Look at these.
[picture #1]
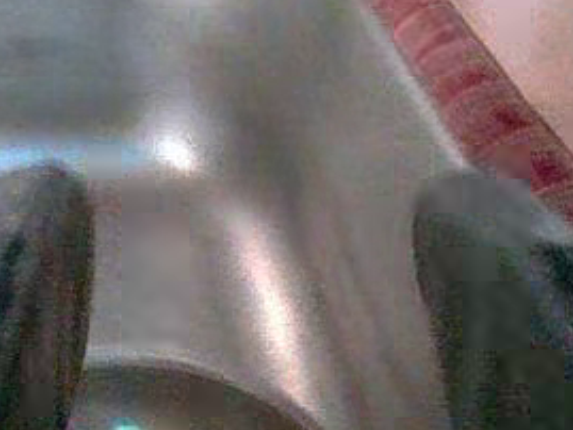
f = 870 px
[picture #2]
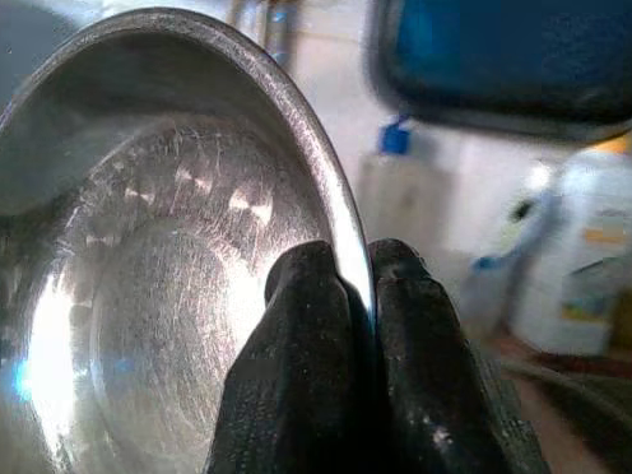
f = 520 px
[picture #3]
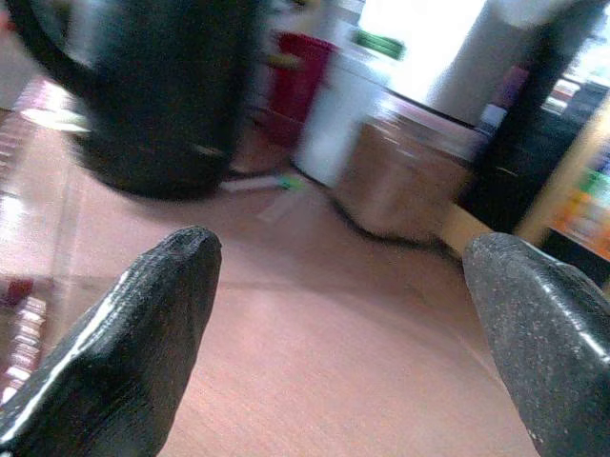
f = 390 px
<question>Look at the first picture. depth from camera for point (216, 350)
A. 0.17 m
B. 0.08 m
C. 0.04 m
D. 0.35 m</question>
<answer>D.</answer>
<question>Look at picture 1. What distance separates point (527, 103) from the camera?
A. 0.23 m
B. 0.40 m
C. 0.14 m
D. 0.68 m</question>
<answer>A.</answer>
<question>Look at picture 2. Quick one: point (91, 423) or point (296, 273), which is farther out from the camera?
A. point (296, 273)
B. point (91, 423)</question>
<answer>B.</answer>
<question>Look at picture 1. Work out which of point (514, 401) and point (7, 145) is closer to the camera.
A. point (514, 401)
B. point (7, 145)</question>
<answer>A.</answer>
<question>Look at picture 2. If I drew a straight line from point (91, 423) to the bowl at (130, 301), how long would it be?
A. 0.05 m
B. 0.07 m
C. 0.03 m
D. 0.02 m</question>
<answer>A.</answer>
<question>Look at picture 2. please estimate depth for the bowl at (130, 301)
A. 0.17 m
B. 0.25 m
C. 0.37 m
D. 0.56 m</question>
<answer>A.</answer>
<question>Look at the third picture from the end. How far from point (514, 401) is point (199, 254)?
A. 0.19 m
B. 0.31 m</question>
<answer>B.</answer>
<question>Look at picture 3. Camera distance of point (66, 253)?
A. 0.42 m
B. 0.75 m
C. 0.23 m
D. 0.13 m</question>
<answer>C.</answer>
